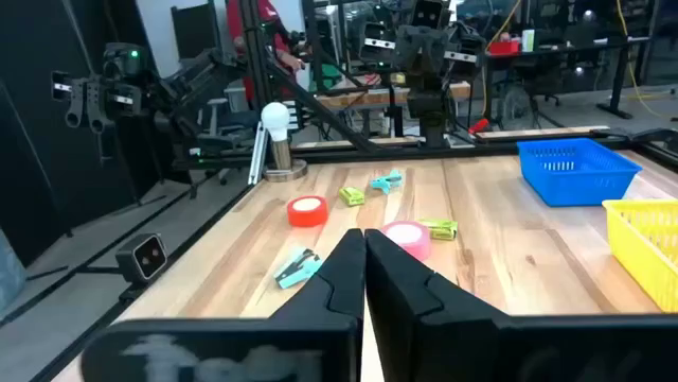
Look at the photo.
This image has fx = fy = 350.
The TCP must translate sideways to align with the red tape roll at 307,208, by 6 centimeters left.
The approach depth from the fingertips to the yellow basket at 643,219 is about 24 centimeters.
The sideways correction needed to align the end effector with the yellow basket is 32 centimeters right.
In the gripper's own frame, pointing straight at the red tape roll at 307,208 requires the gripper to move down.
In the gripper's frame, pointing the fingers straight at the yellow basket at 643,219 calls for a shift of 32 centimeters right and 10 centimeters down.
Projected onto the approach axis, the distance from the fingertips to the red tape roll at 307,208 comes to 38 centimeters.
